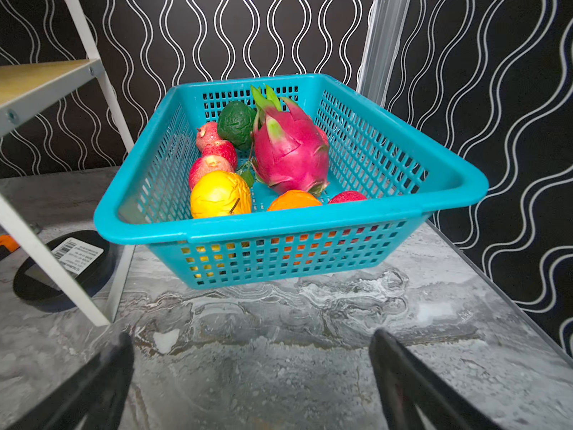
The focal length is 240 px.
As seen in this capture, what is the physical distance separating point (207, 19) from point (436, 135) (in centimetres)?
36.7

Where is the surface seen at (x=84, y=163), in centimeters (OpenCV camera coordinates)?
(-38.6, -9.1, 40.6)

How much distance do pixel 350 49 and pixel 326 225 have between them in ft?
1.308

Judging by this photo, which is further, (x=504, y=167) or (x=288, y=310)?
(x=504, y=167)

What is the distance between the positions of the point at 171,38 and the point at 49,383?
41.9cm

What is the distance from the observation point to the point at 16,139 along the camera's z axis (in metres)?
0.355

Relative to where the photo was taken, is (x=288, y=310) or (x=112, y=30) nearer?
(x=288, y=310)

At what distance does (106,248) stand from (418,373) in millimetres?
265

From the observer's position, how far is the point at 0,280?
0.210m

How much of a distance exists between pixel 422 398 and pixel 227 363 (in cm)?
14.5

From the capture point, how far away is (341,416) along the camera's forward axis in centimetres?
16.4

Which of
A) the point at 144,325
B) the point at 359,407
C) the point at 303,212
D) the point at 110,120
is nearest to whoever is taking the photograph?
the point at 303,212

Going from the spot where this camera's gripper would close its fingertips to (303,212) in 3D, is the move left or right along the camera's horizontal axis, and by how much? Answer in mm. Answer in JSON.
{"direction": "right", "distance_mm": 24}

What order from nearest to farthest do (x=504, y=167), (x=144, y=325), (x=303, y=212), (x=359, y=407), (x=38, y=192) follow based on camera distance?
(x=303, y=212) < (x=359, y=407) < (x=144, y=325) < (x=504, y=167) < (x=38, y=192)

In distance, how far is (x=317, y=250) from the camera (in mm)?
192

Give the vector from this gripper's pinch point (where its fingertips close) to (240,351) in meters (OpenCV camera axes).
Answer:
(-0.022, 0.051, 0.092)

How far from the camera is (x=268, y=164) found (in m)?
0.274

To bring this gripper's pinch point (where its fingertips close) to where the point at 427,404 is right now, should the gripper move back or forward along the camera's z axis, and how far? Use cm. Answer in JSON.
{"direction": "back", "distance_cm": 2.1}

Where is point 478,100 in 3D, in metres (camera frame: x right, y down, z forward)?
(0.209, -0.120, 0.297)

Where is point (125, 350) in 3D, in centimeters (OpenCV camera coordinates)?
(-5.9, 4.7, 8.2)

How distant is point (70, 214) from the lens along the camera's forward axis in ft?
0.943

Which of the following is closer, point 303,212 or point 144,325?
point 303,212

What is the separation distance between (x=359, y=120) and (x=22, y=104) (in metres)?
0.310

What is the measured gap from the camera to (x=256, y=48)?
0.385 meters

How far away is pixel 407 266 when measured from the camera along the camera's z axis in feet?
0.853

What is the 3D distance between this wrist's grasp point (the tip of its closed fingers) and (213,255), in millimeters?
84

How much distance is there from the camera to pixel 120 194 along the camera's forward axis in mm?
153
